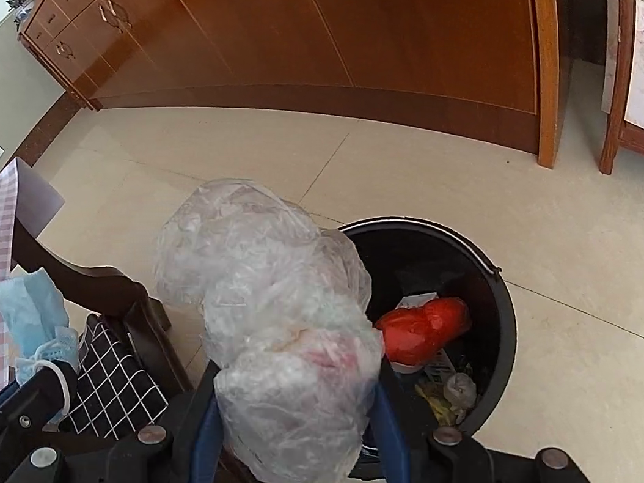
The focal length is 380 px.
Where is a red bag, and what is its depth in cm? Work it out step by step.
Pixel: (424, 324)
Edge pixels: (411, 306), (439, 351)
Apparent span = sqrt((439 - 411)^2 + (351 - 306)^2) = 53 px
Actual span ≈ 5.4 cm
Depth = focal length * actual span / apparent span = 380 * 5.4 / 53 = 38.7 cm
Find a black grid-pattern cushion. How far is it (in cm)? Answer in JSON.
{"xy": [109, 391], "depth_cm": 56.3}
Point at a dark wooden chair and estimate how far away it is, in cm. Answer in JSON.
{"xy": [90, 281], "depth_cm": 60.6}
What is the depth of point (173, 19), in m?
0.801
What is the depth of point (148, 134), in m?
1.318
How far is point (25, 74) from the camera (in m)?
1.834
